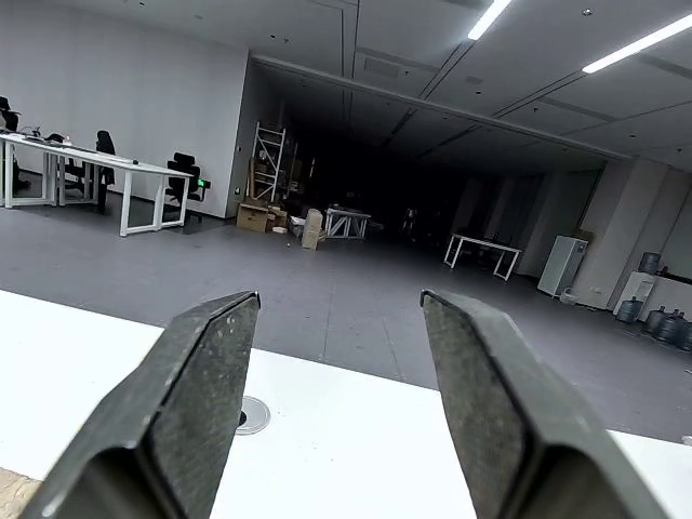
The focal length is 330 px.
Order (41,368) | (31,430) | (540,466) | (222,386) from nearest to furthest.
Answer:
1. (540,466)
2. (222,386)
3. (31,430)
4. (41,368)

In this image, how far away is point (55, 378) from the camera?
321 millimetres

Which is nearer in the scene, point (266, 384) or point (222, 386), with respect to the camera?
point (222, 386)

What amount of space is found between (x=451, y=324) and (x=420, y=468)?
30.7 centimetres

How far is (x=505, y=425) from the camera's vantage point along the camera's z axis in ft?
0.19

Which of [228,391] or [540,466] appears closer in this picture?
[540,466]

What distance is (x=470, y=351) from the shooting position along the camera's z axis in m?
0.07

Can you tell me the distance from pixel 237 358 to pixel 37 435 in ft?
0.97

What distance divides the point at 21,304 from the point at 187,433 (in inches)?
21.14

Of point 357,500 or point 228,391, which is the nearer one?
point 228,391

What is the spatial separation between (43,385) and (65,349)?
66 mm

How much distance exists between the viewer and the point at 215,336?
74mm

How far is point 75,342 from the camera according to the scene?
0.38m

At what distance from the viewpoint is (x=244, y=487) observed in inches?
10.36

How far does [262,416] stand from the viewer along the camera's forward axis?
34.1 centimetres

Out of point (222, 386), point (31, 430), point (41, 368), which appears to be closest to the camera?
point (222, 386)

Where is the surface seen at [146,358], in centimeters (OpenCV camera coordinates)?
(-3.8, 1.5, 6.3)

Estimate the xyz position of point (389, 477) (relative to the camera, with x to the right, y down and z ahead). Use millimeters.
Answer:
(43, 184, 307)

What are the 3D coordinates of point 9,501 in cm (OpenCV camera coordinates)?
(-19.8, 13.1, 18.6)

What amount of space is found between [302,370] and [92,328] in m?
0.27

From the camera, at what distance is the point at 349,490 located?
0.28m

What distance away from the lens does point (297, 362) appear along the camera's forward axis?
1.477 feet

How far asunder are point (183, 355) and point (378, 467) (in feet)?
1.01
